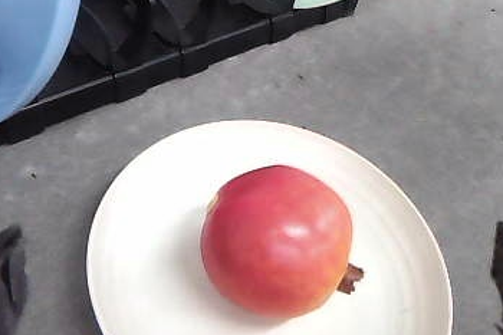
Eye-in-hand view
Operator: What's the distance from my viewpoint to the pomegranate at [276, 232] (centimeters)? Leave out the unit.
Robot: 31.2
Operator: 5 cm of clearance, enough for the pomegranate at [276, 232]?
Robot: No.
